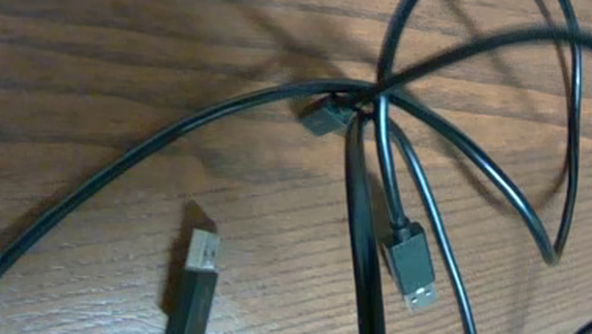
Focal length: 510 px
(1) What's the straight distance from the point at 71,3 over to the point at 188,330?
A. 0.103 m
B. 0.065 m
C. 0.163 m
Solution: A
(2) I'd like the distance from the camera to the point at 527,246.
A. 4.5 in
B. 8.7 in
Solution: B
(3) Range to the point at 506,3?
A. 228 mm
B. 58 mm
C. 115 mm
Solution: A
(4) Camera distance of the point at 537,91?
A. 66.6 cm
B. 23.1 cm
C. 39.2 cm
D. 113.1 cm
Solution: B
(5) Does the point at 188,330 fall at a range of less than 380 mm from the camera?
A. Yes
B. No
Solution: A
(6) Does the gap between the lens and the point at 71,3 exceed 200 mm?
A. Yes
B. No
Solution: B
